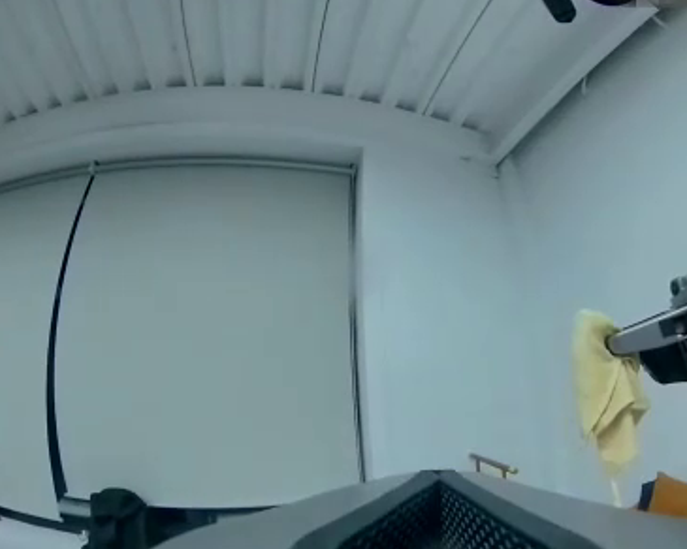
- lens-to-spot at pixel (558, 455) distance: 1.04 metres.
- the spot at pixel (174, 230) camera depth: 1.63 metres.
- the spot at pixel (667, 143) z distance from camera: 0.66 metres.
